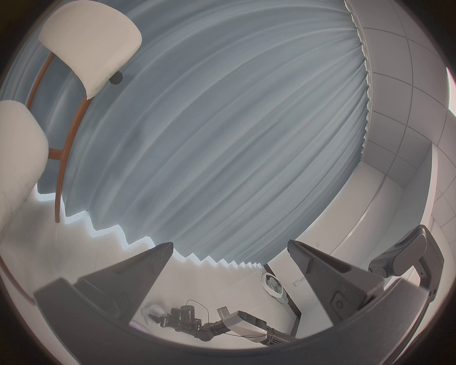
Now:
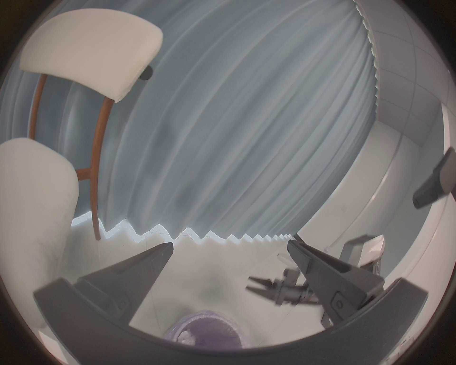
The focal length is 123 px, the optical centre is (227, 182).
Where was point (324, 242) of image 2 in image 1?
[294, 275]
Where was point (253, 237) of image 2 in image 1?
[217, 261]
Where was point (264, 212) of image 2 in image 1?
[230, 236]
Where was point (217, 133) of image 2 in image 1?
[186, 147]
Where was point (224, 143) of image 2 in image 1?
[191, 159]
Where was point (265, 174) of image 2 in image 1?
[233, 198]
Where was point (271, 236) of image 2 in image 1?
[238, 263]
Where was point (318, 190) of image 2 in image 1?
[292, 222]
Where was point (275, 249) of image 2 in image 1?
[242, 277]
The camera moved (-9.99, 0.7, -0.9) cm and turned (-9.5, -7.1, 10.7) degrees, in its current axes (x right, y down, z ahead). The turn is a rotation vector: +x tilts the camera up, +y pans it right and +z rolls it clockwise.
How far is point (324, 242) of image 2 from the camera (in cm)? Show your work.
Same point in image 1: (294, 275)
Lens distortion: too large to triangulate
Depth ≈ 157.9 cm
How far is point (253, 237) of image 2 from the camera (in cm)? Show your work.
Same point in image 1: (217, 261)
Lens distortion: too large to triangulate
Depth ≈ 121.3 cm
